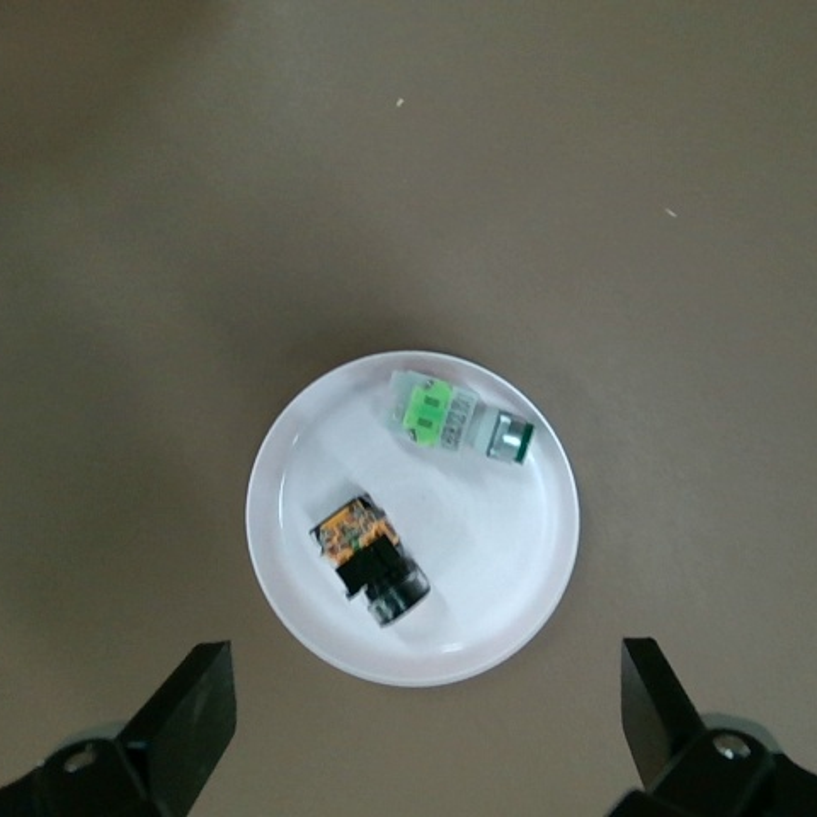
**Question:** left/right distance from the fingertips to the pink plate located at (305, 460)
(1) right: 8 cm
(2) left: 8 cm
**Answer:** 2

**Question:** how far left or right do the fingers have to go to be in line with the orange switch located at (370, 560)
(1) right: 4 cm
(2) left: 4 cm
**Answer:** 2

**Question:** Compute the distance along the gripper's forward axis from the finger tips to the orange switch located at (370, 560).
(1) 19 cm
(2) 39 cm
**Answer:** 1

**Question:** The pink plate located at (305, 460): how far in front of the fingers, along the direction the hand points?
(1) 15 cm
(2) 22 cm
**Answer:** 2

